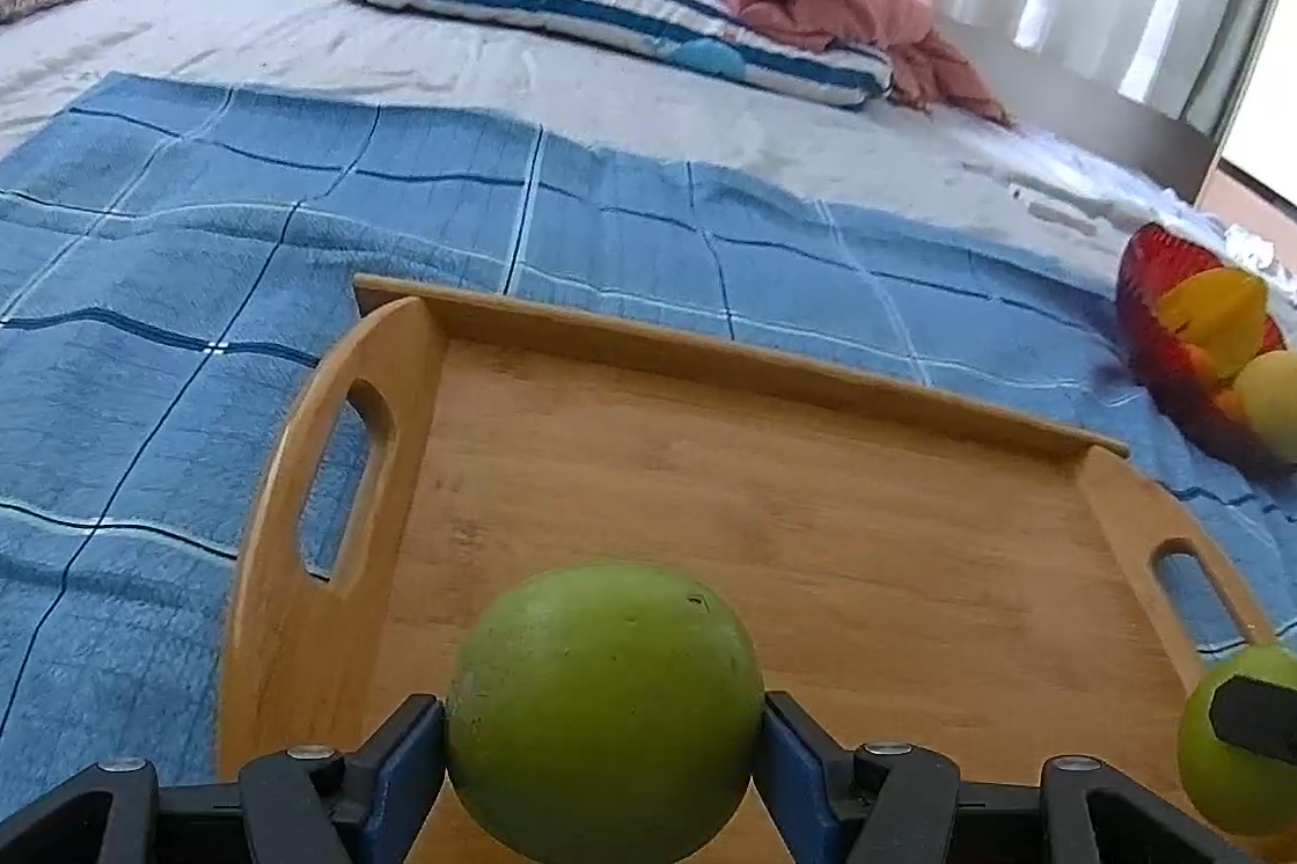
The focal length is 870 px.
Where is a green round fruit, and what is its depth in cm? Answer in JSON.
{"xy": [605, 716], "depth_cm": 12.5}
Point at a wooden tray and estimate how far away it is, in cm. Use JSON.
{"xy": [840, 512], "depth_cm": 30.9}
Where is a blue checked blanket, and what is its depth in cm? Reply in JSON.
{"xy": [28, 418], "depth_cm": 25.3}
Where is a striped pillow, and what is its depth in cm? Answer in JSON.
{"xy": [620, 7], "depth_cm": 92.8}
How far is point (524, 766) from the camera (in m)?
0.126
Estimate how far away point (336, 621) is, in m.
0.209
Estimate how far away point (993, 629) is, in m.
0.280
